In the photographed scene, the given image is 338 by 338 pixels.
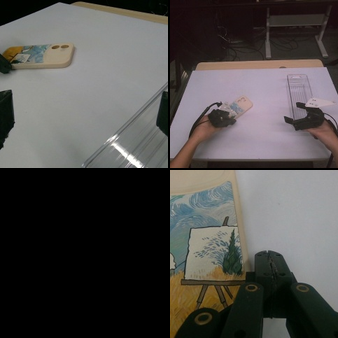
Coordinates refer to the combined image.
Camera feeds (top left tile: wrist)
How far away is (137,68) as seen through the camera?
0.268 meters

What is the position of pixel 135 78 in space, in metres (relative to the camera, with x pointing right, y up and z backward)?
(0.081, 0.008, -0.252)

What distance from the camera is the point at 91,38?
35.6 centimetres

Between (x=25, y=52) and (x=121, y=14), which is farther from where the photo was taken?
(x=121, y=14)

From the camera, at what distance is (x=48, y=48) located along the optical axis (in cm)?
32.9

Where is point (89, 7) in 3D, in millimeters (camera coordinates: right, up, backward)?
(17, 259, -515)

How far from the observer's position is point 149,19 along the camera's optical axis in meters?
0.398

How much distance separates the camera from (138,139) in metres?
0.181

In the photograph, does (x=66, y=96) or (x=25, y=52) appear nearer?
(x=66, y=96)

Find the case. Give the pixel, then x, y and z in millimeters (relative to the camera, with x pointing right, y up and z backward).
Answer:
(41,54), at (-91, 61, -314)

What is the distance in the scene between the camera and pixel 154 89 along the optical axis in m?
0.233

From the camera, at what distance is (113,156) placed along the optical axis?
0.170 meters

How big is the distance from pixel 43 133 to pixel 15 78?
140mm

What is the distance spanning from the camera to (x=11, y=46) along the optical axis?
14.85 inches

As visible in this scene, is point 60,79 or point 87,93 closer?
point 87,93

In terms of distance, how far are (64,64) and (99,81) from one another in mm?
79

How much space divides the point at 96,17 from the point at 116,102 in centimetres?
30.5

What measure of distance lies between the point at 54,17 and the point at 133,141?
439mm
